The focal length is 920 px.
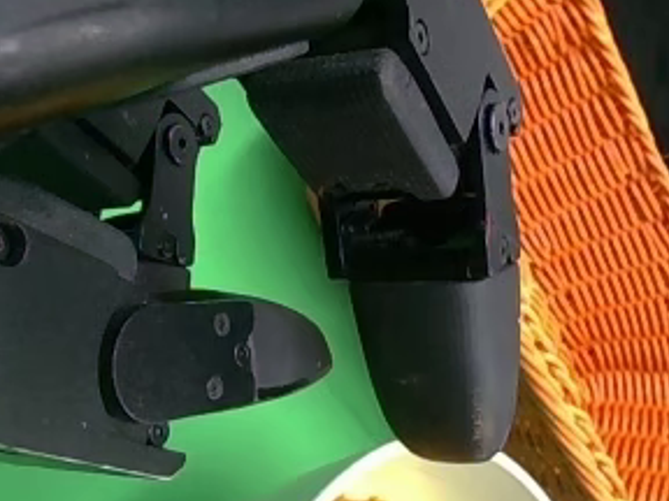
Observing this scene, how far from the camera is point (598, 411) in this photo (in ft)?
1.643

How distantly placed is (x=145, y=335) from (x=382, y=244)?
0.131 ft

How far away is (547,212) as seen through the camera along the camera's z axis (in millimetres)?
469

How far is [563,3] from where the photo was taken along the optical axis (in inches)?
16.55

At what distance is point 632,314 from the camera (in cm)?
48.9

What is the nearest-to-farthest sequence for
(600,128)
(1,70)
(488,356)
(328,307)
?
(1,70), (488,356), (328,307), (600,128)

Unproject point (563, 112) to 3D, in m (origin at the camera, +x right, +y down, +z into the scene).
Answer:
(0.113, -0.068, 0.445)

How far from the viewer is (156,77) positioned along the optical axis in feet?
0.232

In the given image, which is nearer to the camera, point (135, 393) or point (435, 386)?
point (135, 393)

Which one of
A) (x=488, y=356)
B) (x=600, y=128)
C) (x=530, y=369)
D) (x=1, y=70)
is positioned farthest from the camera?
(x=600, y=128)

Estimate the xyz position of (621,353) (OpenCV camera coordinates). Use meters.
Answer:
(0.160, 0.058, 0.499)

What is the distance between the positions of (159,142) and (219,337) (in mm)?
33

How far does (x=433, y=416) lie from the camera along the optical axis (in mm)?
135

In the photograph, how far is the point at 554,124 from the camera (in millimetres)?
449

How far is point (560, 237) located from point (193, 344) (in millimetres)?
384

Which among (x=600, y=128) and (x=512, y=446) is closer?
(x=512, y=446)

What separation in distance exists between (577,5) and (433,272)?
32.9 centimetres

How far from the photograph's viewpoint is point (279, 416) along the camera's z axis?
1.089ft

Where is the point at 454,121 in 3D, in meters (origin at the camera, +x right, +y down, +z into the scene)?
(0.015, -0.016, 0.116)

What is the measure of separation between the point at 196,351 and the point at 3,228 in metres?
0.031

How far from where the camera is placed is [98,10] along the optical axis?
6.3cm

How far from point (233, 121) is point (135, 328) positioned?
0.243m

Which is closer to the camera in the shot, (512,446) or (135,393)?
(135,393)
